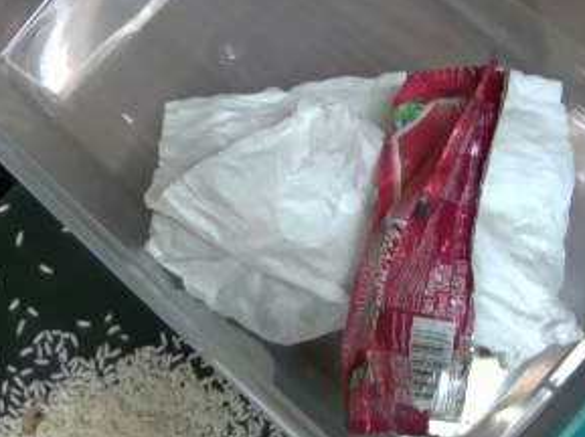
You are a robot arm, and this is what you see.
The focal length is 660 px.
<question>How long is the red wrapper at [405, 344]? In mm, please. Roughly is fine.</question>
<answer>126</answer>
